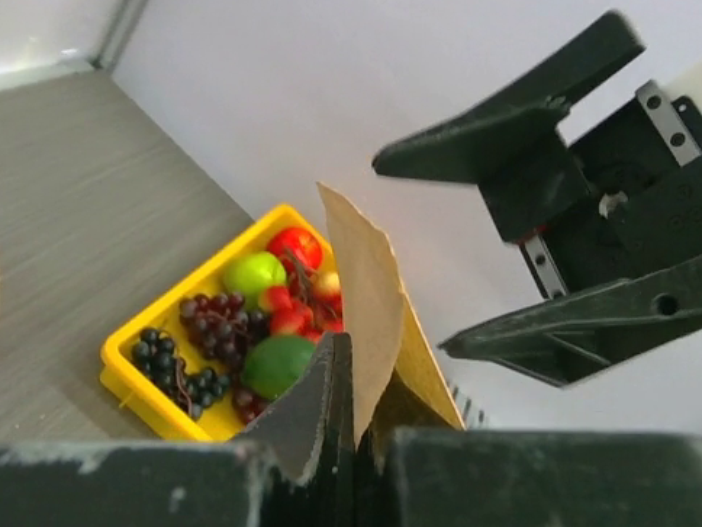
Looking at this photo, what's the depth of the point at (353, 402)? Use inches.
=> ~3.7 in
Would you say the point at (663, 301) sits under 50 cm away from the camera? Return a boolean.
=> True
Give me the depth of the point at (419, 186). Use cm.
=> ~77.9 cm
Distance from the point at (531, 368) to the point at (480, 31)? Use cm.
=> ~54.6 cm
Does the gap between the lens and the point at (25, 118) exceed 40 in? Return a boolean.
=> False
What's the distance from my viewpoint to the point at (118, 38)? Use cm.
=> ~82.5 cm
